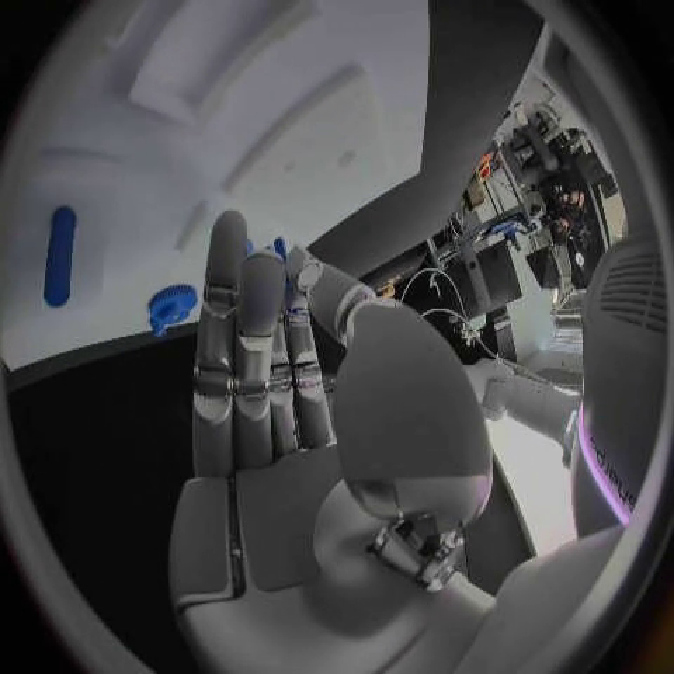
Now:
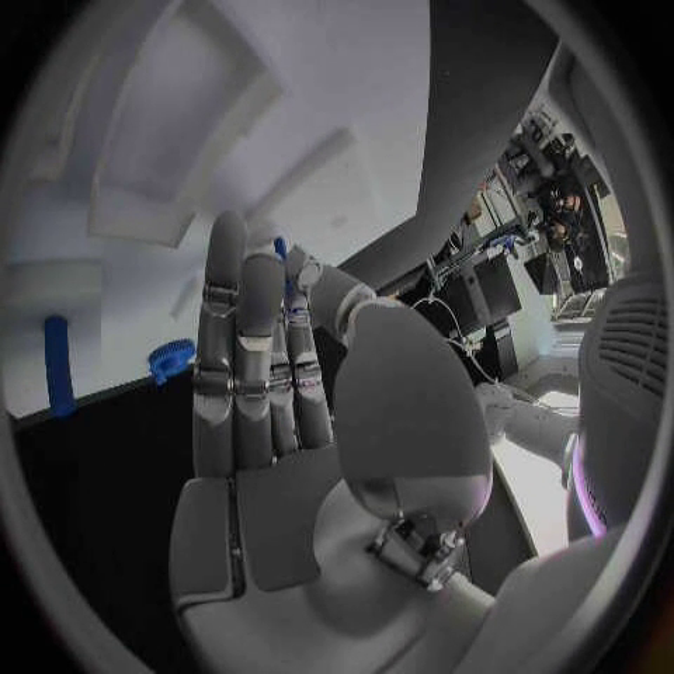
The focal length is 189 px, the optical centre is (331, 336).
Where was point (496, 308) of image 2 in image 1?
[497, 293]
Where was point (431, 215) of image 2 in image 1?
[433, 181]
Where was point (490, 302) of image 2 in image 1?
[491, 287]
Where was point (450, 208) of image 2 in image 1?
[451, 176]
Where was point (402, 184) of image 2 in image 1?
[407, 133]
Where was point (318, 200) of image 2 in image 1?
[329, 130]
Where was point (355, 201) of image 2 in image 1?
[363, 141]
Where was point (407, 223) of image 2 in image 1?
[411, 183]
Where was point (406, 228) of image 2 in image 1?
[409, 190]
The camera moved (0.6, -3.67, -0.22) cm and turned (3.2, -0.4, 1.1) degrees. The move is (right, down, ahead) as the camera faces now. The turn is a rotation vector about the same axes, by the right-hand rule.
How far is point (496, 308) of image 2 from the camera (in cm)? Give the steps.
Match in image 1: (497, 293)
Lens distortion: too large to triangulate
Depth ≈ 85.2 cm
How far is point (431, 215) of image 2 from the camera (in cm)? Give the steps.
Match in image 1: (433, 181)
Lens distortion: too large to triangulate
Depth ≈ 23.4 cm
